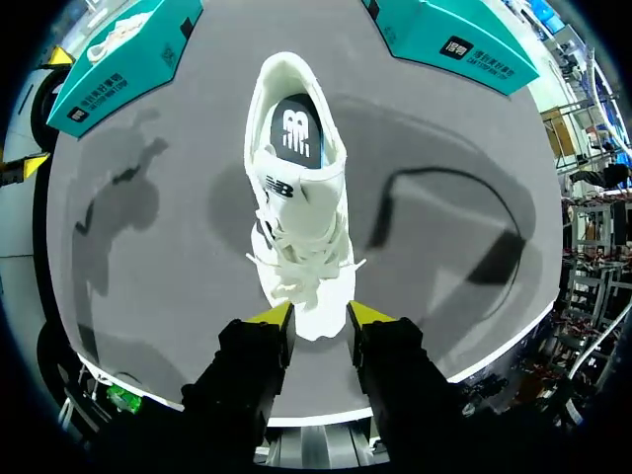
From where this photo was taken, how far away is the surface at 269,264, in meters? Around 0.193 meters.
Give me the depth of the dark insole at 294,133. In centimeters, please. Around 21.0 centimeters.
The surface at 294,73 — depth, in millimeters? Around 152 millimeters.
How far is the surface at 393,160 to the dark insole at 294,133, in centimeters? Around 13.9 centimeters.
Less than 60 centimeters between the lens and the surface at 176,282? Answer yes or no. Yes.
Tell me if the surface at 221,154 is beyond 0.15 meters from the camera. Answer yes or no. Yes.
